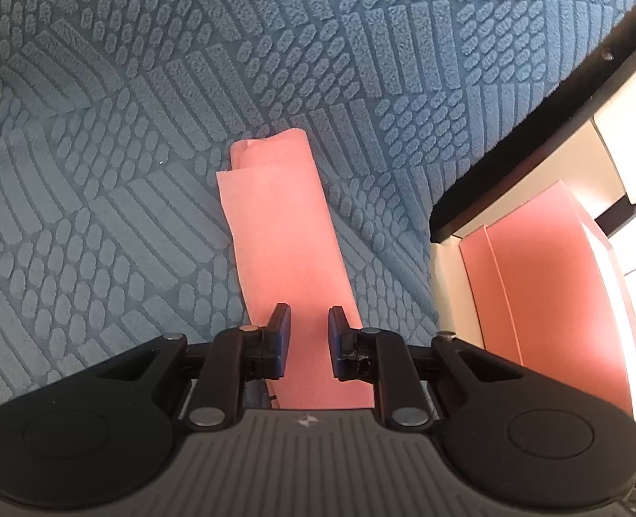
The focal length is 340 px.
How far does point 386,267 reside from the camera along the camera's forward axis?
27.5 centimetres

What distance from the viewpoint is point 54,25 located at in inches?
4.78

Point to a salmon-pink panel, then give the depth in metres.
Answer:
[554,304], 0.254 metres

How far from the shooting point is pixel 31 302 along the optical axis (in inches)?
4.93

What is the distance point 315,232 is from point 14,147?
186 mm

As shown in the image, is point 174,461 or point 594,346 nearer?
point 174,461

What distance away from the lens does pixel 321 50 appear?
17.7 centimetres

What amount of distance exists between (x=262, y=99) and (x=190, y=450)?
200 mm

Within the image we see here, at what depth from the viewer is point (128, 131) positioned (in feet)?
0.61

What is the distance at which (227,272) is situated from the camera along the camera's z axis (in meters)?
0.19

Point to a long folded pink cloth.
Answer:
[283,231]

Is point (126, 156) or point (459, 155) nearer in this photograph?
point (126, 156)

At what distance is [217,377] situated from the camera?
77 millimetres

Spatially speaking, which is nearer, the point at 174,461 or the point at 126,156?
the point at 174,461

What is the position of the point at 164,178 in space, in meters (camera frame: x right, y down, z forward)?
(-0.090, -0.047, 0.192)

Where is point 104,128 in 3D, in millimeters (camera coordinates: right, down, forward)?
(-129, -78, 176)

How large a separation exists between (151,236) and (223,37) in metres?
0.12

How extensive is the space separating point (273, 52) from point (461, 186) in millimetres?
213

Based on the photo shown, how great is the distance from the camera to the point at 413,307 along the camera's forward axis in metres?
0.27
